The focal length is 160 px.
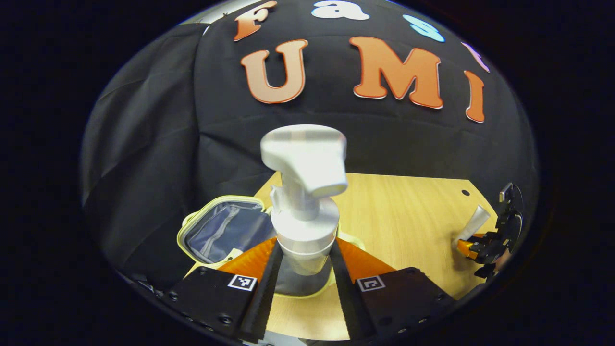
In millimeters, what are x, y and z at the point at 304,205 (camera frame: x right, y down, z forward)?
(-1, 19, 85)

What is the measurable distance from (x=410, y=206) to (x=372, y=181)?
217mm

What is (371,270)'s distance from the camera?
0.257 ft

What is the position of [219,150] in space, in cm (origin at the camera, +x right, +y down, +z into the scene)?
(-45.4, -15.1, 71.1)

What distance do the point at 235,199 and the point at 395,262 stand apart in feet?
1.867

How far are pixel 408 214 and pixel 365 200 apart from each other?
0.581ft

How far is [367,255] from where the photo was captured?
3.95 inches

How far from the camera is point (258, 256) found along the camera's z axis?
102 mm

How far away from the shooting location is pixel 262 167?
0.753 metres

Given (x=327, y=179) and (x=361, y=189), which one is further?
(x=361, y=189)

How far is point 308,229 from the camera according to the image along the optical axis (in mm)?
94

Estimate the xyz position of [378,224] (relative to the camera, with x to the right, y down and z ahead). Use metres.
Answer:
(0.233, 0.176, 0.434)

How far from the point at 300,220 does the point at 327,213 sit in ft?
0.066

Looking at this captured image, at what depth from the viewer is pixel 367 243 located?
1.227 feet

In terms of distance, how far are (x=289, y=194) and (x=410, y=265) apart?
41.9 cm

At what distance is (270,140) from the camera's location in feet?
0.242

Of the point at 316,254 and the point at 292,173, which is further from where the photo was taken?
the point at 316,254

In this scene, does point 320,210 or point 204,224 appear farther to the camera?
point 204,224

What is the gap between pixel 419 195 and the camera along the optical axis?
0.502 meters

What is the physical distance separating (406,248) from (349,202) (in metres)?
0.289

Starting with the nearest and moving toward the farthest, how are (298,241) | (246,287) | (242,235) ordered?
(246,287) < (298,241) < (242,235)

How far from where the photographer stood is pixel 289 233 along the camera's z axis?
0.094m

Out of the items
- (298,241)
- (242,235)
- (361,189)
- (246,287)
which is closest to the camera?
(246,287)
